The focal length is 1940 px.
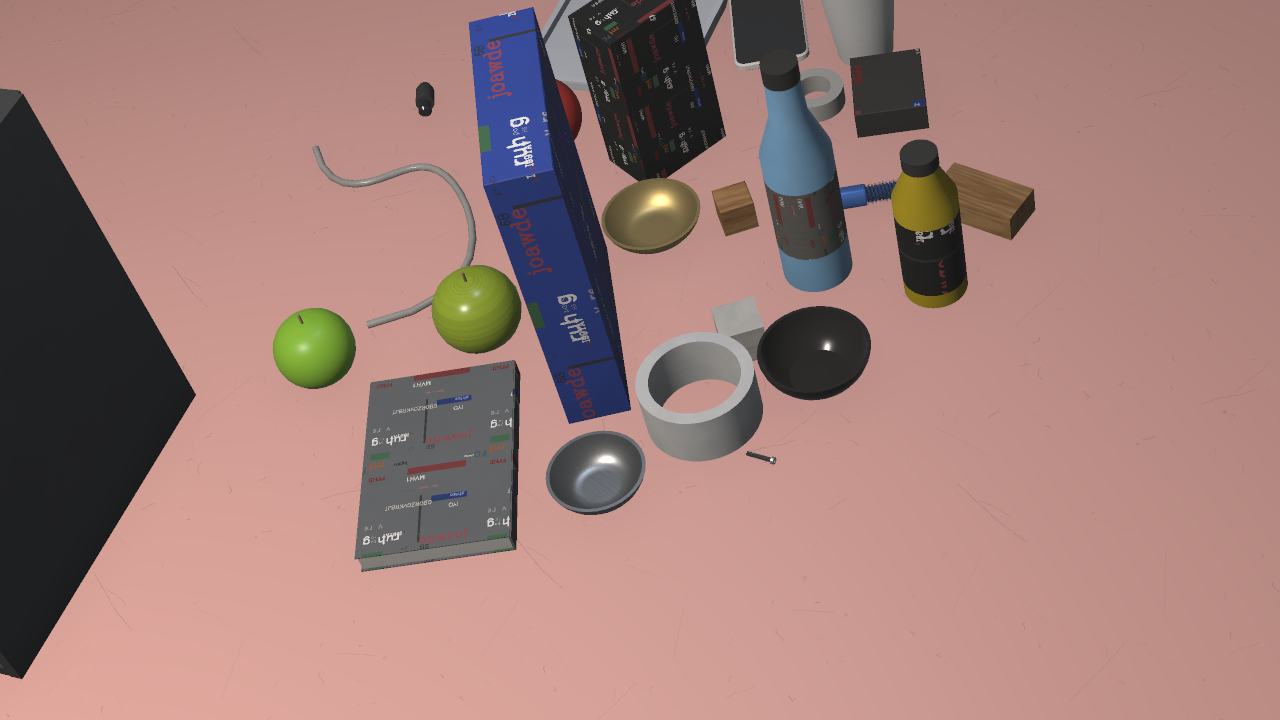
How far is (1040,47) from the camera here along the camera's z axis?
5.923ft

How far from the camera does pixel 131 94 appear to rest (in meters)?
2.044

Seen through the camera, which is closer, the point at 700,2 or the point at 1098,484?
the point at 1098,484

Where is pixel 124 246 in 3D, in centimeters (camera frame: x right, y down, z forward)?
(-50.0, -11.0, 188.3)

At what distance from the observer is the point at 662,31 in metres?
1.688

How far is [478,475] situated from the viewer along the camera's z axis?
157.5 cm

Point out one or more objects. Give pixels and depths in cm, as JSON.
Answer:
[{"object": "bottle", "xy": [928, 228], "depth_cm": 155.0}]

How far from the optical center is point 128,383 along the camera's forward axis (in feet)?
5.364

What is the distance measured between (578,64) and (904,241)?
0.484 m

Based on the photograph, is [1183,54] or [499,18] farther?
[1183,54]

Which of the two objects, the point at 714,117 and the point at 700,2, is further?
the point at 700,2

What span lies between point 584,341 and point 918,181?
29.2 centimetres

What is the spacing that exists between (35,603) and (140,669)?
0.343 ft

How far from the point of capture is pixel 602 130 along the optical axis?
1791mm

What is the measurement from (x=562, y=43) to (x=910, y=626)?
78.5cm

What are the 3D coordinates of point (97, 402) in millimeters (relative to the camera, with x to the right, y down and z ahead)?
(-447, 35, 1599)

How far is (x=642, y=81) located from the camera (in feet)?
5.593

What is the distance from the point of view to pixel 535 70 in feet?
4.883
